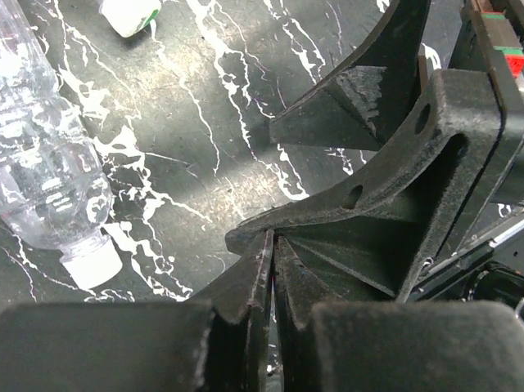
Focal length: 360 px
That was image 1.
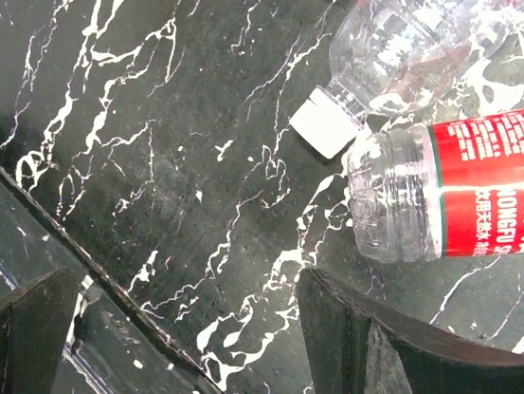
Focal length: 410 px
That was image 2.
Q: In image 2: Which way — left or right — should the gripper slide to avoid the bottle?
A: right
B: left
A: B
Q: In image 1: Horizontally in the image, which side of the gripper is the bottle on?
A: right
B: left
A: B
